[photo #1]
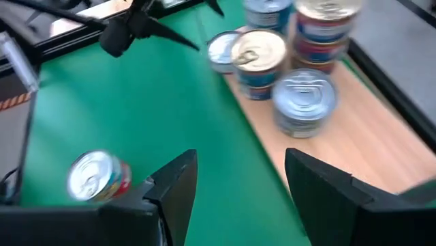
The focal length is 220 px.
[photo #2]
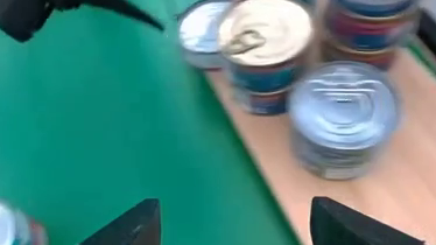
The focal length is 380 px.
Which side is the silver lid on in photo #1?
right
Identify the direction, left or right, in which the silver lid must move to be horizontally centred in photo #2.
left
